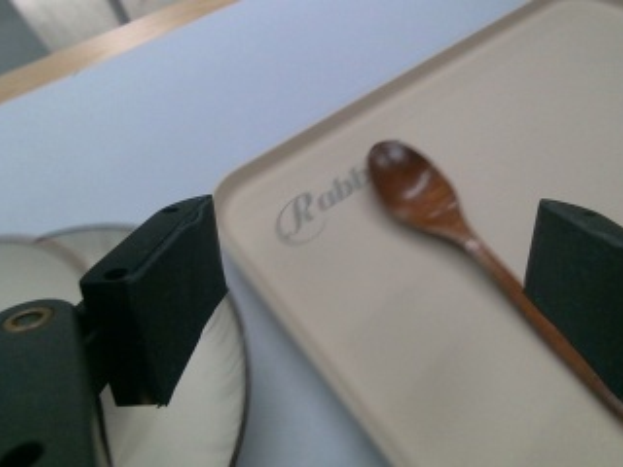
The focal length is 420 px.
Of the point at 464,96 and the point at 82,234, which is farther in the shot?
the point at 464,96

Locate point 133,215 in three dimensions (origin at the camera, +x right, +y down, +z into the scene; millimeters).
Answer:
(-109, -11, 270)

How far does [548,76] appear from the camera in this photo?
0.29 meters

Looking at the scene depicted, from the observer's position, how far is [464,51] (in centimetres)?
31.6

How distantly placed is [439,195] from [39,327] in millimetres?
195

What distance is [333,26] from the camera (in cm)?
37.6

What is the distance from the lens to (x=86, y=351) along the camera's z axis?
0.233ft

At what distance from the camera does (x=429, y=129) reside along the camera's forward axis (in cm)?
27.4

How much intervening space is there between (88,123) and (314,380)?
0.880ft

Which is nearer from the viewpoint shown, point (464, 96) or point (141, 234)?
point (141, 234)

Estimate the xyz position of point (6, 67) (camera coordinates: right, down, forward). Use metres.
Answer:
(-1.016, -0.558, 1.486)

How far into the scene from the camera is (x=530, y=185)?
0.767 ft

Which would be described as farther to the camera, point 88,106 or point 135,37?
point 135,37

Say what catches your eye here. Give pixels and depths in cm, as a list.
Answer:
- spoon (440,207): 22.2 cm

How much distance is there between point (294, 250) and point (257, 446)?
0.320 ft

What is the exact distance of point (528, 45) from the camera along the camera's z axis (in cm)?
31.5

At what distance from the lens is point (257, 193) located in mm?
262

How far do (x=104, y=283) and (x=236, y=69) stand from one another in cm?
31.6
